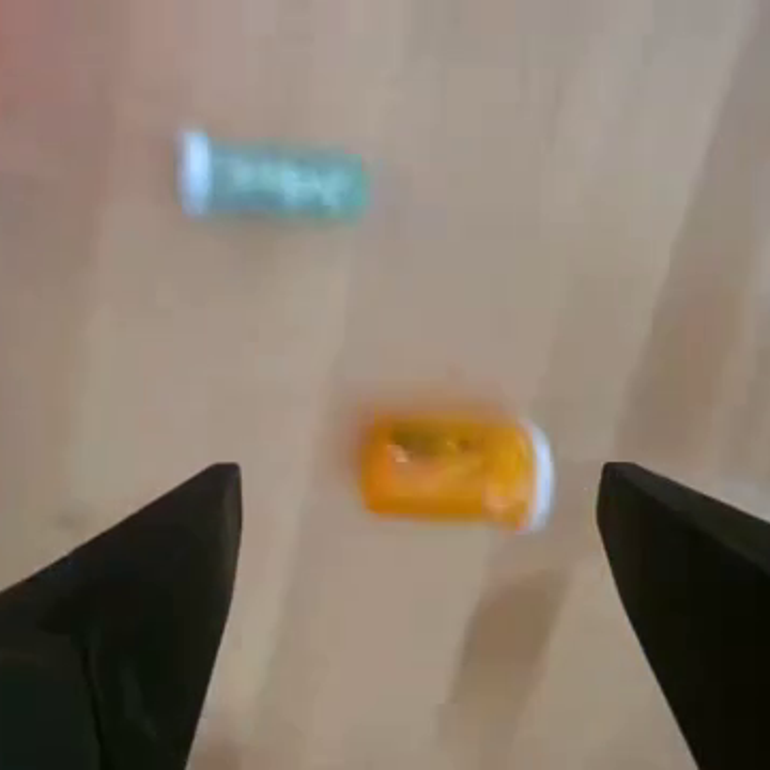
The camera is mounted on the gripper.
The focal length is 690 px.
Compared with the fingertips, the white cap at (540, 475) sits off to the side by 68 millimetres right.
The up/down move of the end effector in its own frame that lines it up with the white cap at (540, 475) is 79 millimetres down.
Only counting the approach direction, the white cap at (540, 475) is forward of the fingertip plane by 156 millimetres.
